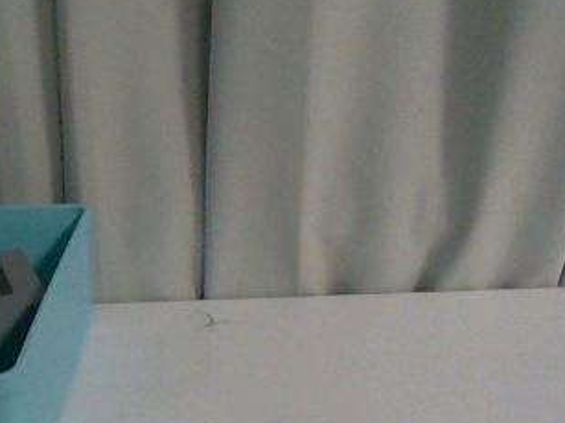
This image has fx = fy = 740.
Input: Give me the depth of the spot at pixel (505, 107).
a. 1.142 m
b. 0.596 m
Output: b.
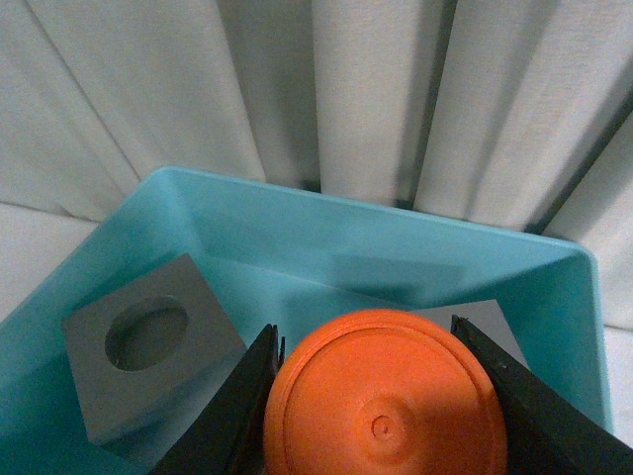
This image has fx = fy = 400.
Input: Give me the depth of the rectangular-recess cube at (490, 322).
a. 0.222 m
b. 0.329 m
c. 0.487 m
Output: a.
